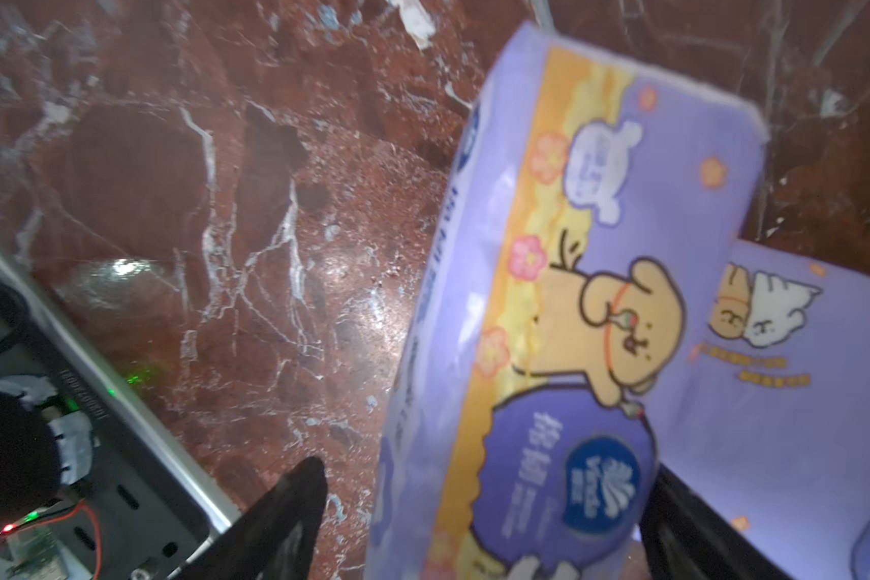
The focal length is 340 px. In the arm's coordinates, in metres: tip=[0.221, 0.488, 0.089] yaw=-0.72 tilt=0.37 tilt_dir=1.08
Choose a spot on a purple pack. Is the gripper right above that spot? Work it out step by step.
Purple pack: at (554, 313)
Where the gripper would land: (478, 472)
Gap right in the picture ~ 0.016 m
Gap up in the picture ~ 0.047 m
Picture right, in the arm's axes = (cos(yaw), sin(yaw)) = (cos(-0.72), sin(-0.72)) = (0.752, -0.659)
Picture up, in the arm's axes = (-sin(yaw), cos(yaw)) = (0.659, 0.752)
Move = gap right * picture right + gap up * picture up = 0.016 * (0.752, -0.659) + 0.047 * (0.659, 0.752) = (0.043, 0.025) m
New position = tip + move = (0.221, 0.488) + (0.043, 0.025) = (0.264, 0.513) m
Length of the move = sqrt(0.043**2 + 0.025**2) = 0.050 m
Lined up (within 0.02 m)? 0.050 >= 0.02, so no
